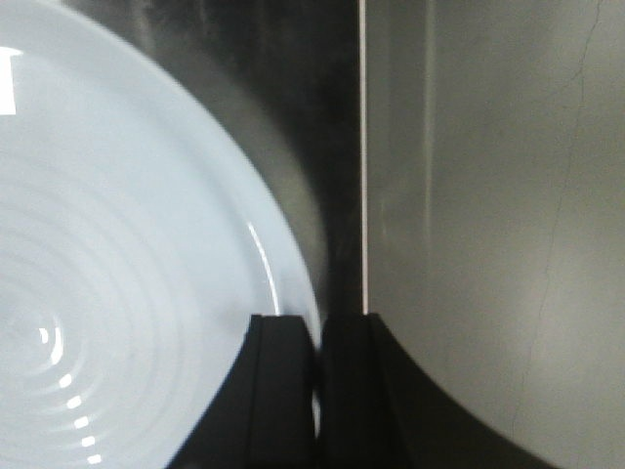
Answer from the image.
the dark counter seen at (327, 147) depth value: 0.131m.
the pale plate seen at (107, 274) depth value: 0.195m.
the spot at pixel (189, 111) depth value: 0.123m.
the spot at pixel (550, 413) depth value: 0.912m.
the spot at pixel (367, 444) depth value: 0.076m.
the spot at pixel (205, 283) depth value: 0.191m.
